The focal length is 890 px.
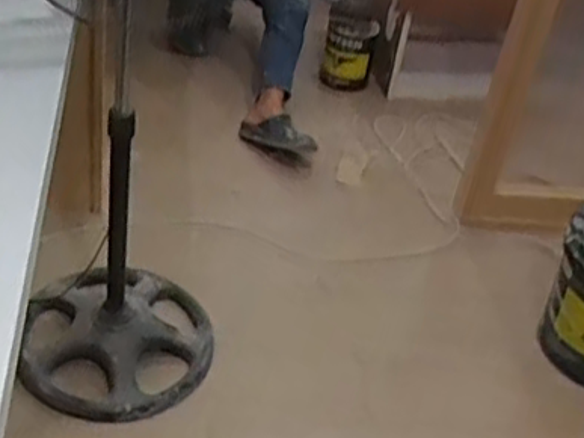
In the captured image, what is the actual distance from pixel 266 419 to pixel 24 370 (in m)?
0.475

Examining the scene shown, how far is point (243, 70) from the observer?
2435 millimetres

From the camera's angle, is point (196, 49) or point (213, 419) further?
point (196, 49)

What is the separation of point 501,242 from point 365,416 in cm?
95.1

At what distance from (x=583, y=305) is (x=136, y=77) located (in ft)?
3.876

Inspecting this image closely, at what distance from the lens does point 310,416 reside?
5.728ft

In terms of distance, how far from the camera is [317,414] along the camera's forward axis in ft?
5.742

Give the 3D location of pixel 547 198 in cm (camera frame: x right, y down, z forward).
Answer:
(71.9, -6.0, 256.1)

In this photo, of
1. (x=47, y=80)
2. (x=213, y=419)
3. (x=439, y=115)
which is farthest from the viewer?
(x=439, y=115)

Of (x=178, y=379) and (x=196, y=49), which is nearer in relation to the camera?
(x=178, y=379)

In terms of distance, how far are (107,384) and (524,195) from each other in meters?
1.306

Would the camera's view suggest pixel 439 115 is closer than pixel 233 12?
No

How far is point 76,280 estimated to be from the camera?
1874mm

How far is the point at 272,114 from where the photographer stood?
2354mm

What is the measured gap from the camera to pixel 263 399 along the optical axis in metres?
1.755

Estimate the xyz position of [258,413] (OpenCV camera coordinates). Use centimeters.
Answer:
(-6.5, 37.3, 173.4)

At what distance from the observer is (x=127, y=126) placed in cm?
148.5

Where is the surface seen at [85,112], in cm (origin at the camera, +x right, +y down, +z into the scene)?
(-44.8, -23.0, 188.9)

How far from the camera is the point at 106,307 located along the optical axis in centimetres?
180.7

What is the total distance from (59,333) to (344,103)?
1.121m

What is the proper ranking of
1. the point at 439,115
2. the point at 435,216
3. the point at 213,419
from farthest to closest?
the point at 439,115
the point at 435,216
the point at 213,419

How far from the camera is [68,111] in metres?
1.866

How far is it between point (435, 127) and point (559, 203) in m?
0.410
